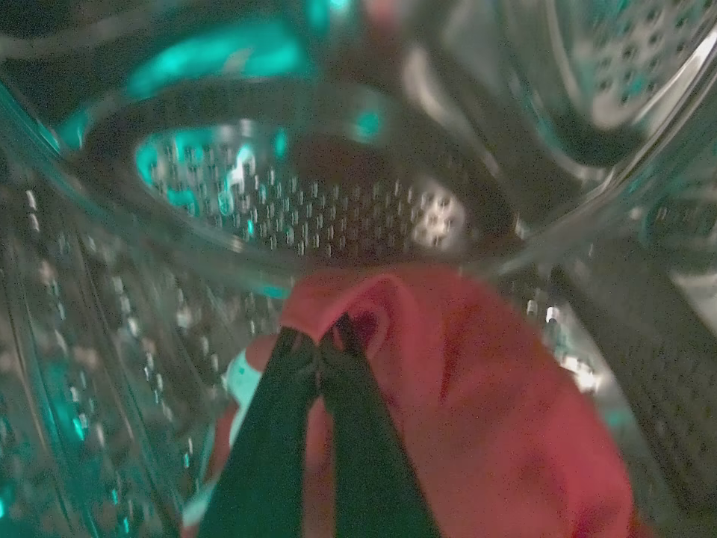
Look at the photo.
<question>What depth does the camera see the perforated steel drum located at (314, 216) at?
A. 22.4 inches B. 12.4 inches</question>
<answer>B</answer>
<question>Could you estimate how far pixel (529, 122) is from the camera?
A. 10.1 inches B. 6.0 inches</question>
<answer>A</answer>
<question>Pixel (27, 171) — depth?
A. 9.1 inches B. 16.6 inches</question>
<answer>A</answer>
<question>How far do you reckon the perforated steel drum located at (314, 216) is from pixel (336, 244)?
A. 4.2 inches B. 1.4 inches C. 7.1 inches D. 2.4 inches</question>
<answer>B</answer>
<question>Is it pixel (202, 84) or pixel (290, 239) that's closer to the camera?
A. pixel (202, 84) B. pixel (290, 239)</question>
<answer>A</answer>
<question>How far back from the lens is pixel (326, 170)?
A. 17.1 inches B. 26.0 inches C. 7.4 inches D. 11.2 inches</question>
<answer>D</answer>
